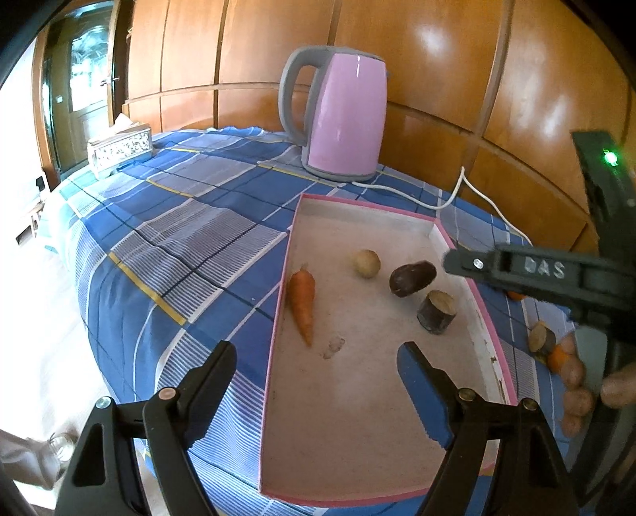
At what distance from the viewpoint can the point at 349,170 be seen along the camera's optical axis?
1.303 feet

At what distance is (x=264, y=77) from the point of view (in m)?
0.51

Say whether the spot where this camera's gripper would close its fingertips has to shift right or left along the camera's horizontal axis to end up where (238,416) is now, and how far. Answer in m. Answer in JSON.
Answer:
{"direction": "left", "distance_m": 0.053}

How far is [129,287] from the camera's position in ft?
0.64

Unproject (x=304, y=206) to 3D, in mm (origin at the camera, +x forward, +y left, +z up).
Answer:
(298, 14, 88)

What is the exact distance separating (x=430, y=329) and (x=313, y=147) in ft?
1.14

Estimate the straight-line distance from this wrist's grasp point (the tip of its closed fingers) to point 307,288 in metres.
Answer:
0.07

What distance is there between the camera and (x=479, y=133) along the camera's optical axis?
0.38 m

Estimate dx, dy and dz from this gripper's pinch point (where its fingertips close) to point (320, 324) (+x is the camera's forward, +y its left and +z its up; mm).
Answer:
(67, -4, -4)

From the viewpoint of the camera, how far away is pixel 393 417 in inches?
5.78

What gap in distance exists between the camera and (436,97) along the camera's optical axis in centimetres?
38.0

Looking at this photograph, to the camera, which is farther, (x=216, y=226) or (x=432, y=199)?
(x=432, y=199)

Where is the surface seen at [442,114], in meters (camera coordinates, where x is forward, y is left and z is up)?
(0.398, -0.279, 0.359)

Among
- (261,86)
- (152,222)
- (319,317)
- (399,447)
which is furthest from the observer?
(261,86)

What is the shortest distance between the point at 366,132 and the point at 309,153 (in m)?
0.11

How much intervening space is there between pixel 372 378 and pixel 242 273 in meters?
0.15

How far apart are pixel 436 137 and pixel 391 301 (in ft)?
1.47

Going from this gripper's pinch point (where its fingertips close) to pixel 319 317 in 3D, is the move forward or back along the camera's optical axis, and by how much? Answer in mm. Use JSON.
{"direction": "forward", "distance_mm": 72}

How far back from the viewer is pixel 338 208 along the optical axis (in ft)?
0.99

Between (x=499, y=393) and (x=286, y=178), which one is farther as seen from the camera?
(x=286, y=178)

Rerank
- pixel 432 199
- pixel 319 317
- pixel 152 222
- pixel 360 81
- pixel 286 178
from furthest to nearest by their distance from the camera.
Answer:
pixel 432 199 > pixel 286 178 > pixel 360 81 > pixel 152 222 > pixel 319 317

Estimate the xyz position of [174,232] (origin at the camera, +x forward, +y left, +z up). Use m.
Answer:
(0.260, 0.173, 0.054)

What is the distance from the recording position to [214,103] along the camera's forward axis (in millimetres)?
617

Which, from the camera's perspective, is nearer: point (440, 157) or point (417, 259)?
point (417, 259)

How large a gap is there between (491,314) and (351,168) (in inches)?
12.56

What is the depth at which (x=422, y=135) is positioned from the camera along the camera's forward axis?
1.487 feet

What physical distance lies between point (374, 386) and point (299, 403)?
0.186ft
